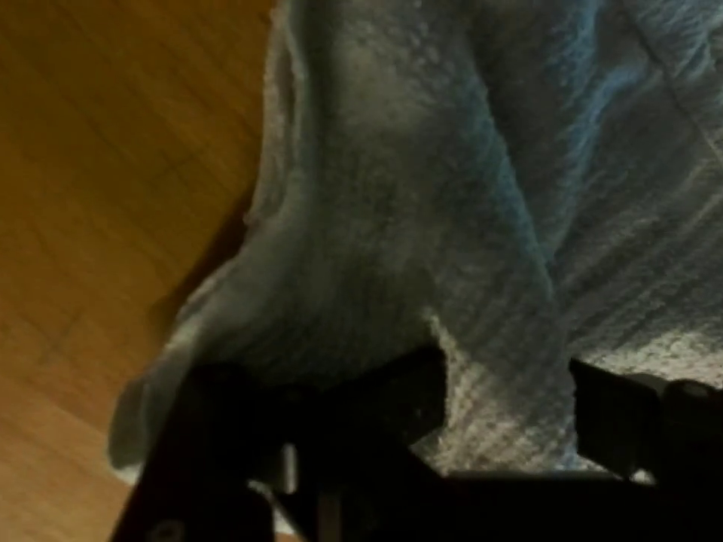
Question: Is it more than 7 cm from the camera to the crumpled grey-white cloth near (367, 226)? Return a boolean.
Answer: true

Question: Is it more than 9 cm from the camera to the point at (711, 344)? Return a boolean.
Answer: true

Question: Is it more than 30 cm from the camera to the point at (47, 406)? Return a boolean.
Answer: false

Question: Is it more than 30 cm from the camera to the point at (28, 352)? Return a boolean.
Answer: false

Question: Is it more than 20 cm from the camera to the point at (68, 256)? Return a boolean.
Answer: false

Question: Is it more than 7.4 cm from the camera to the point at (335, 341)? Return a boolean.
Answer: true

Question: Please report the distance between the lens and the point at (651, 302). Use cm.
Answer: 15.8 cm

